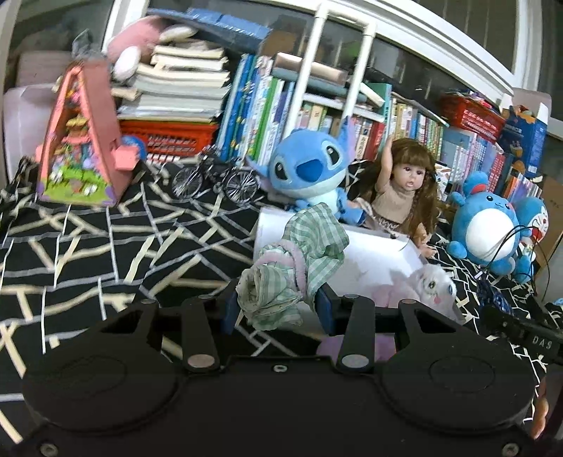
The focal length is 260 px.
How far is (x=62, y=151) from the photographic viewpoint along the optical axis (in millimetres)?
332

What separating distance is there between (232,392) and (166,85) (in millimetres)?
521

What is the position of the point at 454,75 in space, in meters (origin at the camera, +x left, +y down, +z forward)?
(-0.591, -0.500, 0.640)

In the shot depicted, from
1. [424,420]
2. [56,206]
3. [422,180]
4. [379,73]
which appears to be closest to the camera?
[424,420]

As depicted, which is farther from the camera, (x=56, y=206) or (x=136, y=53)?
(x=136, y=53)

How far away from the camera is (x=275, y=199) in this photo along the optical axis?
1.867ft

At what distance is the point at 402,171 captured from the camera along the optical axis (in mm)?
494

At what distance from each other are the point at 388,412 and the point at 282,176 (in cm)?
44.7

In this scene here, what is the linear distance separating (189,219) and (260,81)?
0.995 ft

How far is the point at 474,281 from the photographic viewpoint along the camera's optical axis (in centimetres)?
45.7

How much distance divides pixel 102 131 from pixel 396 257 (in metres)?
0.574

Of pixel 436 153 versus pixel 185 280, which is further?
pixel 436 153

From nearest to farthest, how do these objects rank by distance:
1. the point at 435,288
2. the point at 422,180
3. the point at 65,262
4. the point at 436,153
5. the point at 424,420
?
the point at 424,420 < the point at 65,262 < the point at 435,288 < the point at 422,180 < the point at 436,153

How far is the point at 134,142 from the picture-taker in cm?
46.9

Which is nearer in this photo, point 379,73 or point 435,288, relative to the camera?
point 435,288

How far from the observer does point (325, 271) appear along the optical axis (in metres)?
0.135

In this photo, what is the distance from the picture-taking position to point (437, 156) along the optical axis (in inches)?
25.52

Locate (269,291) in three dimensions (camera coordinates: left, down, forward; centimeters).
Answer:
(0.5, 3.2, 12.1)

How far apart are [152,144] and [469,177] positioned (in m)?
0.753

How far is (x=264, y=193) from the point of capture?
0.590 meters

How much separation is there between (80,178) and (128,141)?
14.7 centimetres

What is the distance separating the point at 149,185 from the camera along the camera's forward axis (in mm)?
487

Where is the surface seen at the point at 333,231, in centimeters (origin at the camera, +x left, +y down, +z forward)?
(-3.1, 0.5, 15.1)
